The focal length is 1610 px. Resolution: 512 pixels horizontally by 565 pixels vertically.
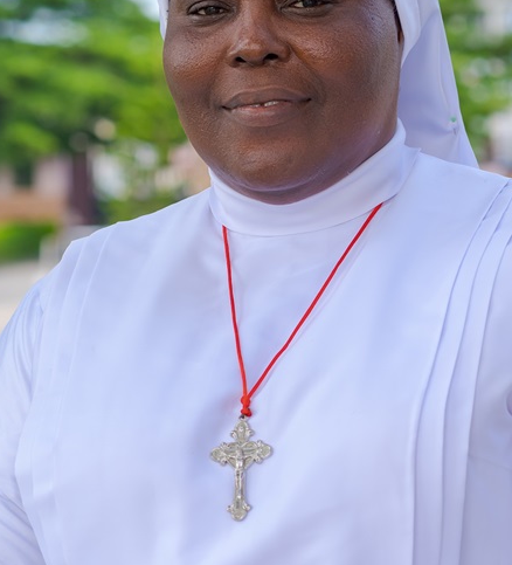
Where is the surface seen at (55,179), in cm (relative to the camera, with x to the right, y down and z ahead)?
(-508, -260, 4102)

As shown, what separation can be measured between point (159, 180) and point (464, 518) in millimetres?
16373

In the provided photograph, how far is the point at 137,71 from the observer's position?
29278 mm

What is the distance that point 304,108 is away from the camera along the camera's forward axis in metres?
1.64

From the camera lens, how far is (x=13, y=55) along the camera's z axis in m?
30.7

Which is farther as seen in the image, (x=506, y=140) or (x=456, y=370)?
(x=506, y=140)

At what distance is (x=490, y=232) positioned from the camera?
1.65m

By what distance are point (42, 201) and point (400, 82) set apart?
37.7m

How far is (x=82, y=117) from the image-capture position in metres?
31.1

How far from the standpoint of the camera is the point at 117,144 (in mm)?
18955

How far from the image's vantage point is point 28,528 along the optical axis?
1721mm

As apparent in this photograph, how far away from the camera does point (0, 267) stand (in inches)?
1121

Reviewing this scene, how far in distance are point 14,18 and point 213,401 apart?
3034cm

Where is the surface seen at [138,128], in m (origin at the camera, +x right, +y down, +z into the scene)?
(-1.28, -1.68, 17.68)

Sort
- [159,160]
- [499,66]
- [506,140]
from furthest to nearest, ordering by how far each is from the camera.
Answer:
[506,140] > [499,66] > [159,160]

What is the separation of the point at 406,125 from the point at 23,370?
535 mm

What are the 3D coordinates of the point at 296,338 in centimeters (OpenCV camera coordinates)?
(4, 6, 167)

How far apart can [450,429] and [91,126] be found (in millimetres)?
30961

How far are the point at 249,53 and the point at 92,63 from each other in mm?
30040

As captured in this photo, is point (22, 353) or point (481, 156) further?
point (481, 156)

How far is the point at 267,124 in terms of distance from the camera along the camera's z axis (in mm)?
1647

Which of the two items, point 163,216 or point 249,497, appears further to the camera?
point 163,216

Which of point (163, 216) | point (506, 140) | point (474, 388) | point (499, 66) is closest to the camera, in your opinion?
point (474, 388)
